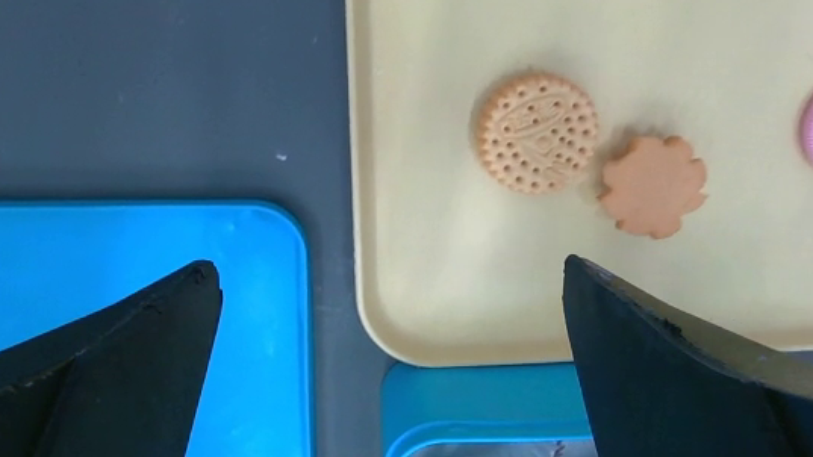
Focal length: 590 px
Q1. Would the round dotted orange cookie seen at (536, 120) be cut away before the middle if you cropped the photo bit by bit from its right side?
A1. yes

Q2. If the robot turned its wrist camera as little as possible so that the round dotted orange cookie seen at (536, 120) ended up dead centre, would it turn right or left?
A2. right

